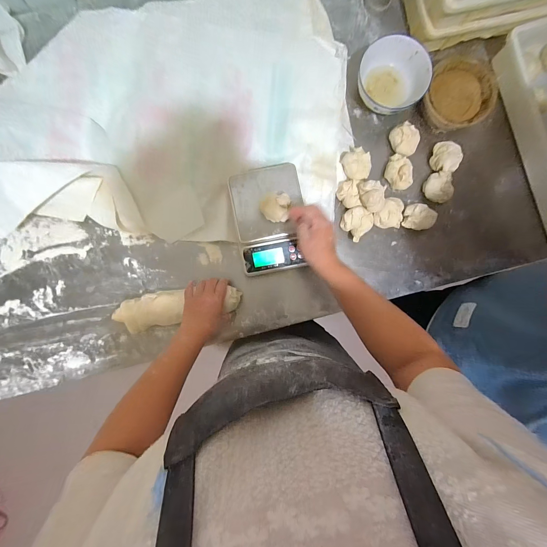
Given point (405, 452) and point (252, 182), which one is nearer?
point (405, 452)

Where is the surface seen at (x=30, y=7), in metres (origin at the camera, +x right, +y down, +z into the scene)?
(-0.528, -0.577, 0.570)

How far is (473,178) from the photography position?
0.619 metres

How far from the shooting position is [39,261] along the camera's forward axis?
583 millimetres

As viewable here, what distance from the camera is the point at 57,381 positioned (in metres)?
0.583

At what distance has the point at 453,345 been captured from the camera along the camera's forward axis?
54.1cm

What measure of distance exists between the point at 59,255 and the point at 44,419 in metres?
2.185

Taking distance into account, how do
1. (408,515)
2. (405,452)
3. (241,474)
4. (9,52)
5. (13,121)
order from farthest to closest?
(9,52), (13,121), (241,474), (405,452), (408,515)

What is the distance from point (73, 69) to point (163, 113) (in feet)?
0.773

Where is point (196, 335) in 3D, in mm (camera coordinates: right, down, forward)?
(-133, 108, 455)

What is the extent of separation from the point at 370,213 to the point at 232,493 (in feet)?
1.744

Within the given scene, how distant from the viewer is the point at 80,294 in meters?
0.582

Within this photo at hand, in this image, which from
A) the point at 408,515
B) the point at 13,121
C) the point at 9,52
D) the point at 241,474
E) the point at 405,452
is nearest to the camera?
the point at 408,515

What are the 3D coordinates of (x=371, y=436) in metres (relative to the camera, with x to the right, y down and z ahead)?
(0.077, 0.127, 0.204)

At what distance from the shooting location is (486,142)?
60.7 cm

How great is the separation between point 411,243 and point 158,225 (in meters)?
0.567

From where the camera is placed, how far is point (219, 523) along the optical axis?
182 mm

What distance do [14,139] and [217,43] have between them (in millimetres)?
439

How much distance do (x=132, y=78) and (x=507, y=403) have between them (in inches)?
37.86

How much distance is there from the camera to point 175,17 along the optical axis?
1.839ft

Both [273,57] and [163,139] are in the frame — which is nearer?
[163,139]

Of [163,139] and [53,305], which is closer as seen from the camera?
[163,139]

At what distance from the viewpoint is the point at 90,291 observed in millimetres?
581
